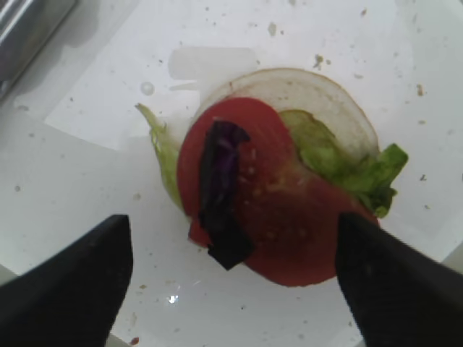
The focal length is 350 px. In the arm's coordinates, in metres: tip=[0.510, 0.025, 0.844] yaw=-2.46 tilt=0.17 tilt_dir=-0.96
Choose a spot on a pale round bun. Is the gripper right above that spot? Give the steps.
Pale round bun: pixel (329, 108)
Where the gripper would land: (233, 218)
Error right in the picture: about 0.040 m
Error up in the picture: about 0.041 m
Picture right, in the arm's axes = (cos(yaw), sin(yaw)) = (cos(-2.46), sin(-2.46)) = (-0.777, -0.630)
Picture up, in the arm's axes = (-sin(yaw), cos(yaw)) = (0.630, -0.777)
Move = error right * picture right + error up * picture up = 0.040 * (-0.777, -0.630) + 0.041 * (0.630, -0.777) = (-0.005, -0.057) m
Target = tip + move = (0.510, 0.025) + (-0.005, -0.057) = (0.505, -0.032) m
Distance to move = sqrt((-0.005)^2 + (-0.057)^2) = 0.057 m
Lined up (within 0.02 m)? 0.057 >= 0.02, so no
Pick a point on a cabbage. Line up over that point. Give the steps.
Cabbage: pixel (222, 191)
Where the gripper would land: (233, 218)
Error right in the picture: about -0.005 m
Error up in the picture: about 0.013 m
Picture right, in the arm's axes = (cos(yaw), sin(yaw)) = (cos(-2.46), sin(-2.46)) = (-0.777, -0.630)
Picture up, in the arm's axes = (-sin(yaw), cos(yaw)) = (0.630, -0.777)
Move = error right * picture right + error up * picture up = -0.005 * (-0.777, -0.630) + 0.013 * (0.630, -0.777) = (0.012, -0.007) m
Target = tip + move = (0.510, 0.025) + (0.012, -0.007) = (0.522, 0.018) m
Distance to move = sqrt(0.012^2 + (-0.007)^2) = 0.014 m
Lined up to begin with (within 0.02 m)? 0.014 < 0.02, so yes
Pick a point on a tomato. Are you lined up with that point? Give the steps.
Tomato: pixel (271, 210)
Where the gripper would land: (233, 218)
Error right in the picture: about 0.015 m
Error up in the picture: about 0.002 m
Picture right, in the arm's axes = (cos(yaw), sin(yaw)) = (cos(-2.46), sin(-2.46)) = (-0.777, -0.630)
Picture up, in the arm's axes = (-sin(yaw), cos(yaw)) = (0.630, -0.777)
Move = error right * picture right + error up * picture up = 0.015 * (-0.777, -0.630) + 0.002 * (0.630, -0.777) = (-0.010, -0.011) m
Target = tip + move = (0.510, 0.025) + (-0.010, -0.011) = (0.500, 0.014) m
Distance to move = sqrt((-0.010)^2 + (-0.011)^2) = 0.015 m
Lined up (within 0.02 m)? 0.015 < 0.02, so yes
